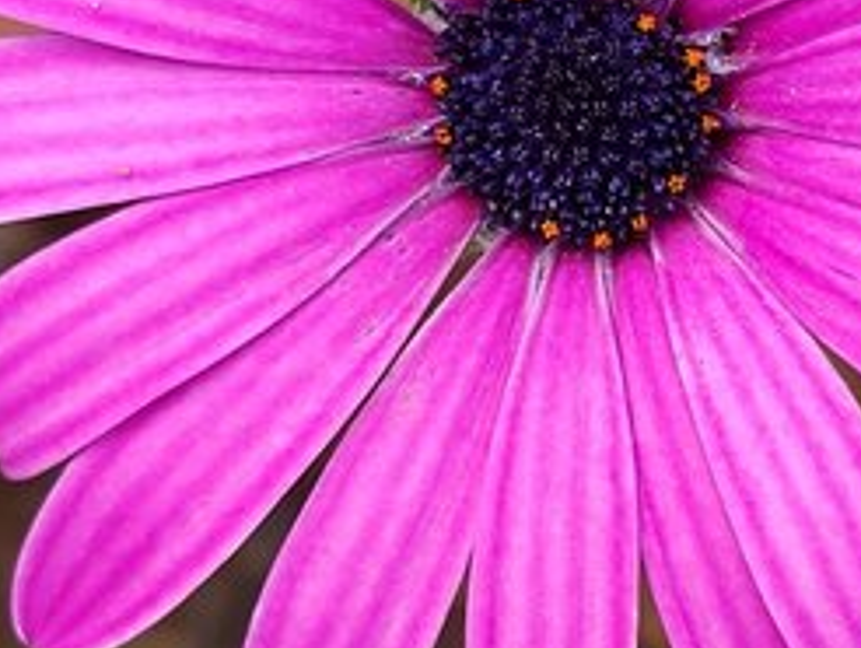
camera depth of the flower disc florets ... 0.207 meters.
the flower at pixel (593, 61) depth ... 0.209 meters.
